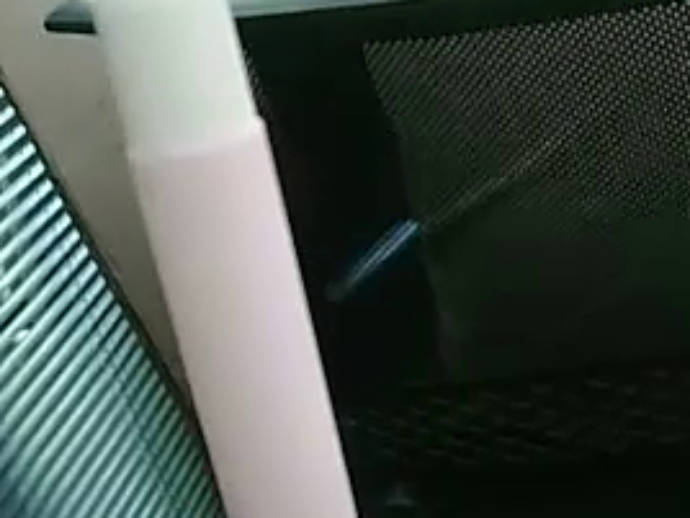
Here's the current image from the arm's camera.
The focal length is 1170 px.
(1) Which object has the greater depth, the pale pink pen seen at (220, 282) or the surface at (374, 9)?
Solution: Looks like the surface at (374, 9).
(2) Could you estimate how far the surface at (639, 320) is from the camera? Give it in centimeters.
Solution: Estimated at 65.0 centimeters.
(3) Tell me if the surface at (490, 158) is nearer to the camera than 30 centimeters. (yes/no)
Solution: No
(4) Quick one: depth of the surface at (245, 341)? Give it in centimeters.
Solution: I'd say 11.7 centimeters.
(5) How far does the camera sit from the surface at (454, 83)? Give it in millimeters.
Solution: The camera is 603 millimeters from the surface at (454, 83).
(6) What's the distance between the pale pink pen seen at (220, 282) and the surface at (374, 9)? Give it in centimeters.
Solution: 46.9 centimeters
